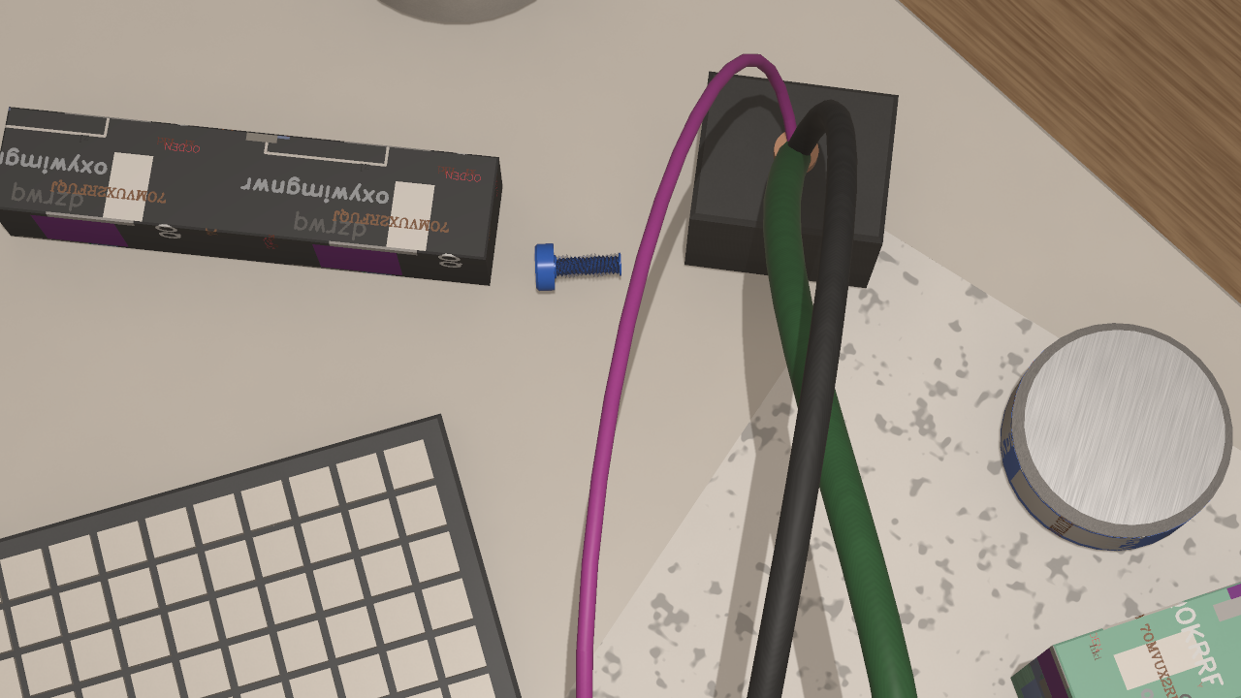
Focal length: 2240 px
What's the depth to pixel (318, 664)?
[A] 851mm
[B] 199mm
[C] 524mm
[D] 323mm
-> A
How far off is the box at (249, 196) from the can at (1116, 436)?
[A] 180mm
[B] 349mm
-> B
I want to know how far the bolt at (570, 266) is from the camera.
[A] 4381mm
[B] 1522mm
[C] 2583mm
[D] 897mm
-> D
